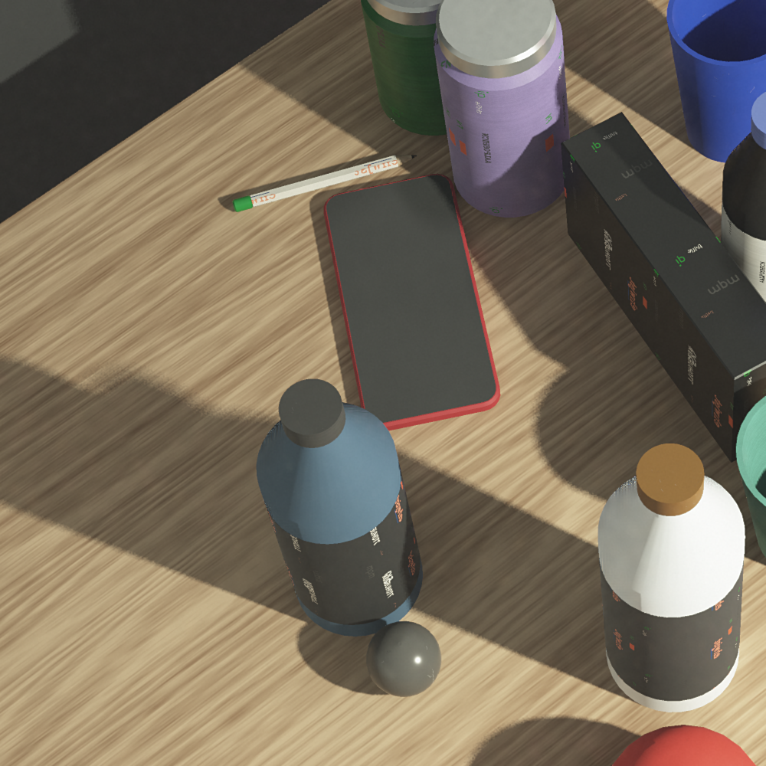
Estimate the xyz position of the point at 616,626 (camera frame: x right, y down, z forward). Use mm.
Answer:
(113, 118, 1138)

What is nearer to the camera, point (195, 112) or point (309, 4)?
point (195, 112)

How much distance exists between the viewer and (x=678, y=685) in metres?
1.165

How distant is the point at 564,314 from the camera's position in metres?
1.320

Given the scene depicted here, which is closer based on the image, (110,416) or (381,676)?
(381,676)

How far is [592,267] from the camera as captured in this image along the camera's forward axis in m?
1.332

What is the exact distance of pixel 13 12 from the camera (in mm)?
1524

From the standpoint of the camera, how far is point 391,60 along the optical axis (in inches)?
52.45

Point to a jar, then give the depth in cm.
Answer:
(503, 102), 125.4 cm

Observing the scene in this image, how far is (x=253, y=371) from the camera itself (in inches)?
52.14

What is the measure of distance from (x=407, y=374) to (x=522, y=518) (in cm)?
10.7

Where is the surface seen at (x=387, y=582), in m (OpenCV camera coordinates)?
(0.002, 0.102, 1.194)

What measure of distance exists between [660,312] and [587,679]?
0.199 metres

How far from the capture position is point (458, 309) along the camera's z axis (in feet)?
4.331

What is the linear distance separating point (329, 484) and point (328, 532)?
0.030 meters

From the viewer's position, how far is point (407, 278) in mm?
1334

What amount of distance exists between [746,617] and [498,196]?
0.283 metres

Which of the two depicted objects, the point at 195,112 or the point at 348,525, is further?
the point at 195,112

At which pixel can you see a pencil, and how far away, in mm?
[319,182], 1375 mm
